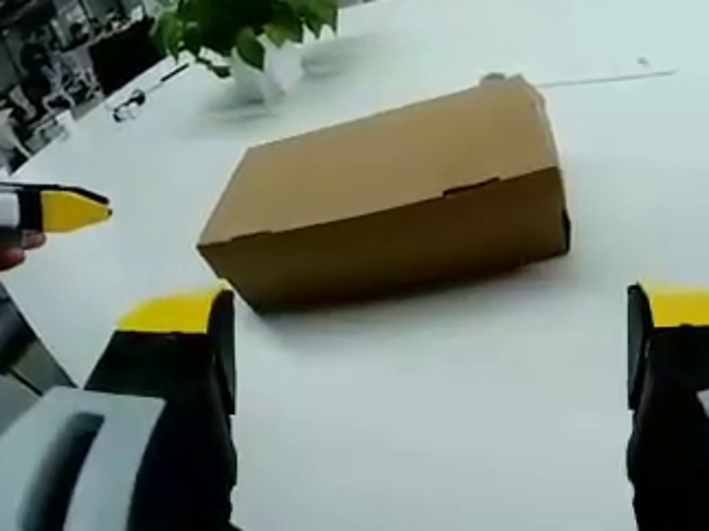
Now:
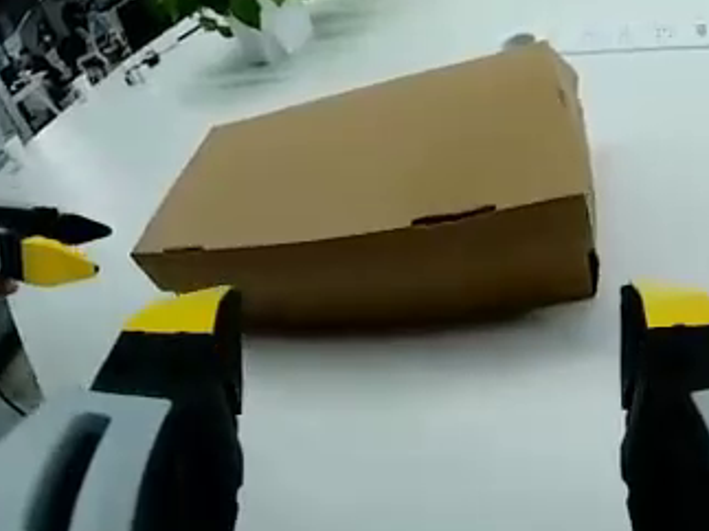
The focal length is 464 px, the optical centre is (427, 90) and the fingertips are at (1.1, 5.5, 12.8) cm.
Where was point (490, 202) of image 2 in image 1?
[495, 176]
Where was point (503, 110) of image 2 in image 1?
[496, 122]
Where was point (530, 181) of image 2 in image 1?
[520, 164]
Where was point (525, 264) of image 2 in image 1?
[517, 225]
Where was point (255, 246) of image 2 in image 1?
[318, 224]
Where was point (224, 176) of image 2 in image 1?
[266, 183]
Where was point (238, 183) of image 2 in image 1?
[280, 187]
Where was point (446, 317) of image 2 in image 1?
[455, 277]
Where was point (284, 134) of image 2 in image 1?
[306, 151]
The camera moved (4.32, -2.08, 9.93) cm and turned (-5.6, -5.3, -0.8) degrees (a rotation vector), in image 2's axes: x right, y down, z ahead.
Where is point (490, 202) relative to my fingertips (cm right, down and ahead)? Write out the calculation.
Match in image 1: (495, 176)
Lens distortion: small
Without the rotation = (495, 176) rotated by (5.6, 5.3, 0.8) degrees = (537, 132)
Parallax in y = 132 - 202 = -70 px
Pixels from centre = 132 - 90 = 42 px
Depth = (focal length * move down - pixels from centre * move ahead) / parallax = (464 * (-2.08) - 42 * 9.93) / (-70) = (-965.12 - 417.06) / (-70) = -1382.18 / (-70) = 19.7 cm
Right of the camera ~ 2.8 cm
Down from the camera ~ 4.9 cm
Offset = (right, down, depth) - fingertips = (2.8, 4.9, 19.7) - (1.1, 5.5, 12.8) = (1.7, -0.6, 6.9) cm
Between the fingers? no
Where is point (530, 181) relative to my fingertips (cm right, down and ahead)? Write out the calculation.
Match in image 1: (520, 164)
Lens distortion: small
Without the rotation = (520, 164) rotated by (5.6, 5.3, 0.8) degrees = (564, 121)
Parallax in y = 121 - 181 = -60 px
Pixels from centre = 121 - 90 = 31 px
Depth = (focal length * move down - pixels from centre * move ahead) / parallax = (464 * (-2.08) - 31 * 9.93) / (-60) = (-965.12 - 307.83) / (-60) = -1272.95 / (-60) = 21.2 cm
Right of the camera ~ 4.9 cm
Down from the camera ~ 4.3 cm
Offset = (right, down, depth) - fingertips = (4.9, 4.3, 21.2) - (1.1, 5.5, 12.8) = (3.8, -1.2, 8.4) cm
Between the fingers? no
